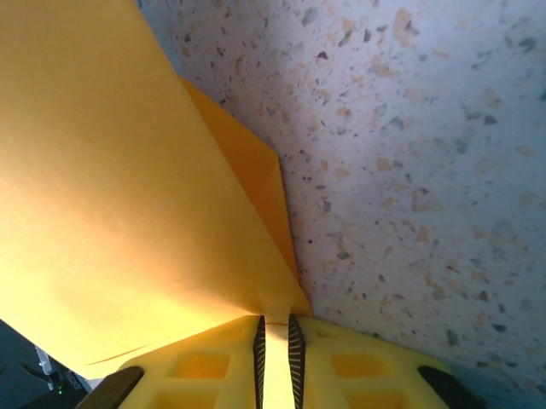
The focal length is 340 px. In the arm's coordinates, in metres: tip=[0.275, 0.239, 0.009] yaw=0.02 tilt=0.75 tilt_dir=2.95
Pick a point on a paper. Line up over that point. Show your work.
Paper: at (110, 213)
Spot straight below the gripper: (279, 331)
Gap right in the image ~ -0.032 m
Gap up in the image ~ 0.035 m
Image right, in the arm's axes = (cos(yaw), sin(yaw)) = (cos(0.02), sin(0.02)) = (1.000, 0.020)
Image up, in the arm's axes = (-sin(yaw), cos(yaw)) = (-0.020, 1.000)
Move = gap right * image right + gap up * image up = -0.032 * (1.000, 0.020) + 0.035 * (-0.020, 1.000) = (-0.033, 0.034) m
Goal = tip + move = (0.275, 0.239) + (-0.033, 0.034) = (0.242, 0.273) m
Distance to move = sqrt((-0.033)**2 + 0.034**2) = 0.047 m
Lined up to begin with (within 0.02 m)? 0.047 >= 0.02, so no
